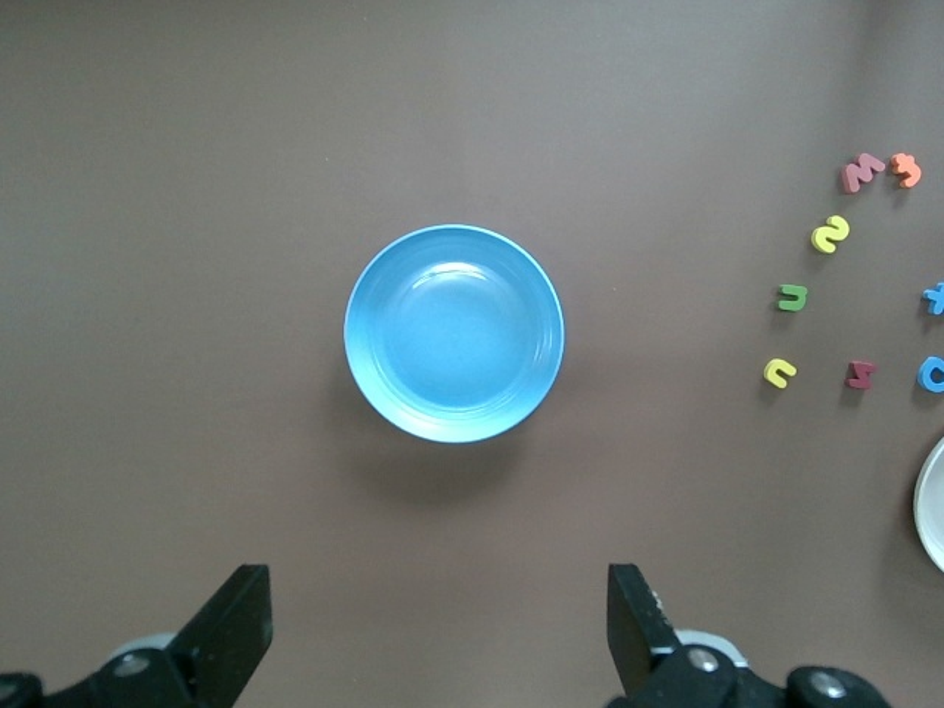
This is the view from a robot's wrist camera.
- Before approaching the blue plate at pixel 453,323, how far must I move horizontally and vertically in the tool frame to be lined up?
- 1.2 cm to the left / 6.4 cm up
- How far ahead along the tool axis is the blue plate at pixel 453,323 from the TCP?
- About 37.4 cm
